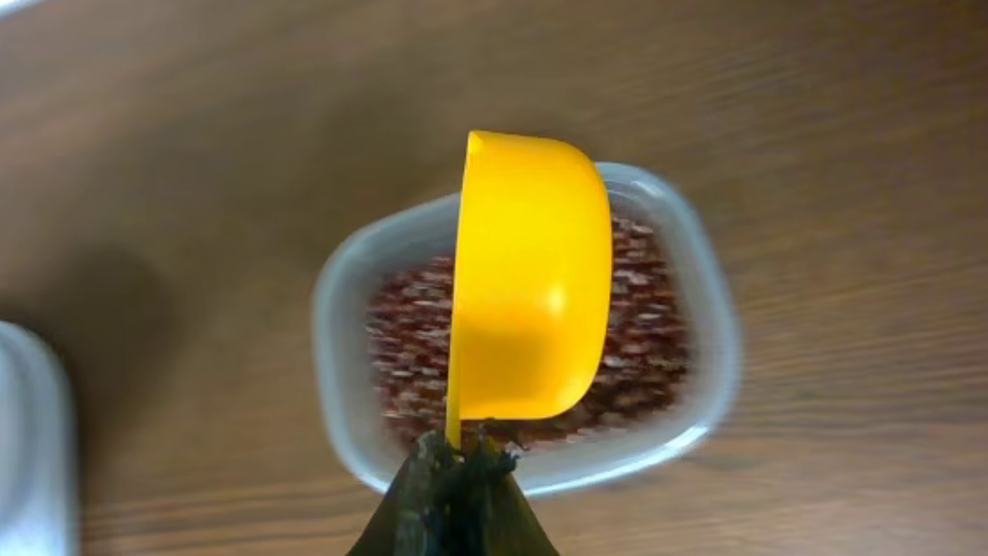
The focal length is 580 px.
Input: How far is the yellow scoop at pixel 535,250 from me, looking through this camera? [metres] Use a full sentence.
Output: Relative to the camera, the yellow scoop at pixel 535,250 sits at a depth of 0.107 m.
Input: Jaw opening for the yellow scoop at pixel 535,250? [metres] Use a full sentence.
Output: Side to side, the width of the yellow scoop at pixel 535,250 is about 0.031 m.
Input: How long would the yellow scoop at pixel 535,250 be if I held it up to a ruler? [metres] Use a full sentence.
Output: The maximum extent of the yellow scoop at pixel 535,250 is roughly 0.057 m.
